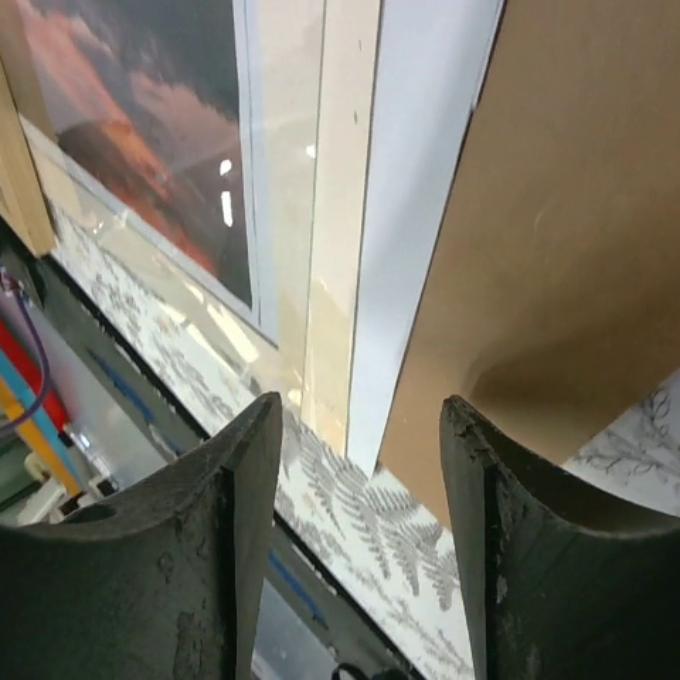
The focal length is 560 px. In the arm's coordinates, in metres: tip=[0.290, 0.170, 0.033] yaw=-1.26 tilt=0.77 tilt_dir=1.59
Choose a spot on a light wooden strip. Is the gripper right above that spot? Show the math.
Light wooden strip: pixel (12, 169)
Going straight down, the gripper lands at: (414, 363)
Error right in the picture ≈ -0.287 m
Error up in the picture ≈ -0.014 m, ignoring height (the point only appears above the landing spot because of the viewpoint)
Picture right, in the arm's axes = (cos(yaw), sin(yaw)) = (cos(-1.26), sin(-1.26)) = (0.306, -0.952)
Picture up, in the arm's axes = (-sin(yaw), cos(yaw)) = (0.952, 0.306)
Move = error right × picture right + error up × picture up = -0.287 × (0.306, -0.952) + (-0.014) × (0.952, 0.306) = (-0.101, 0.269) m
Target = tip + move = (0.290, 0.170) + (-0.101, 0.269) = (0.189, 0.439) m
Length of the move = √((-0.101)² + 0.269²) = 0.287 m
Lined up (within 0.02 m)? 0.287 ≥ 0.02, so no
